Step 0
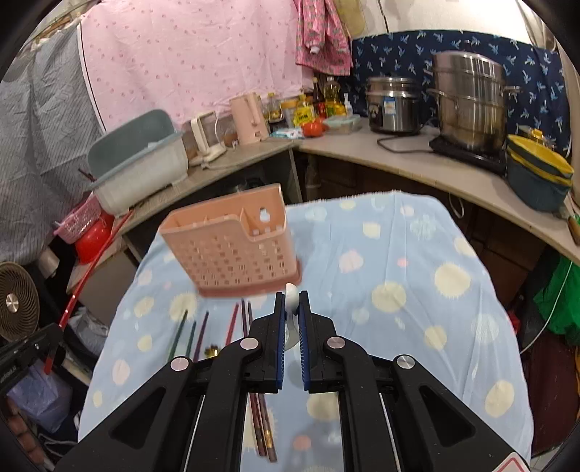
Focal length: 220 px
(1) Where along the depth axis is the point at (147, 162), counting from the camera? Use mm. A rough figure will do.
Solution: Depth: 628 millimeters.
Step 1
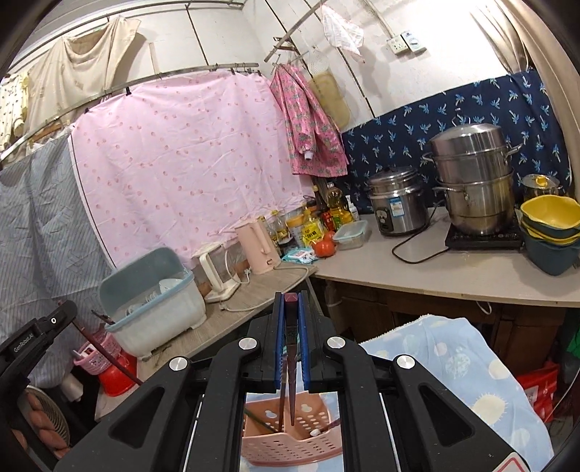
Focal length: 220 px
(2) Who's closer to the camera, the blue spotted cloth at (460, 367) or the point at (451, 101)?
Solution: I'd say the blue spotted cloth at (460, 367).
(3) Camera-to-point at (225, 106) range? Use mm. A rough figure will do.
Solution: Somewhere near 1044 millimeters.
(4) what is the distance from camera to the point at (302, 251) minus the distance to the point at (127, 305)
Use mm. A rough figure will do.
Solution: The point at (302, 251) is 315 millimeters farther back.
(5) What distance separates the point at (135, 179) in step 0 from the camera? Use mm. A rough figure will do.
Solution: The depth is 631 millimeters.
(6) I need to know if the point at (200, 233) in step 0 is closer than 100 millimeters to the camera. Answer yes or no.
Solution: no
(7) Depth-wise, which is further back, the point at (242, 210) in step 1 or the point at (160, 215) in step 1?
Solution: That would be the point at (242, 210) in step 1.
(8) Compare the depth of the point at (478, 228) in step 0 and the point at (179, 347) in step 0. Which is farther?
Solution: Looks like the point at (478, 228) in step 0.
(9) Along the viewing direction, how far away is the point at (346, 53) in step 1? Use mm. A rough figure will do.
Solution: About 912 millimeters.
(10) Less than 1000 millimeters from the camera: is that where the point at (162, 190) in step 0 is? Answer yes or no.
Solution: yes
